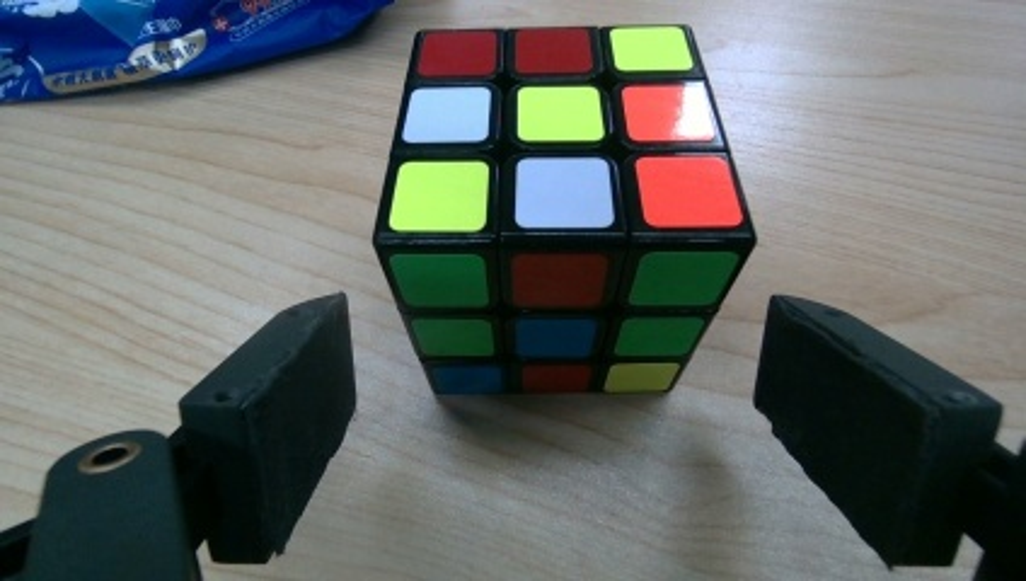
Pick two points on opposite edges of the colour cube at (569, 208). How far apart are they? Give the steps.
Real size ≈ 5.5 cm
Endpoints: (380, 211), (745, 207)
Size in the image = √((745 - 380)² + (211 - 207)²) = 365 px
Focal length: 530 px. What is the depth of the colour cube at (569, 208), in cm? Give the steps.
Depth = focal length × real size / size in the image = 530 × 5.5 / 365 = 8.0 cm
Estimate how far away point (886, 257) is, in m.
0.141
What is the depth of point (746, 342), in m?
0.129
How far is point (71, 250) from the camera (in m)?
0.151
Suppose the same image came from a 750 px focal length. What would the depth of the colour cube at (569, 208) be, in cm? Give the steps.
Depth = focal length × real size / size in the image = 750 × 5.5 / 365 = 11.3 cm
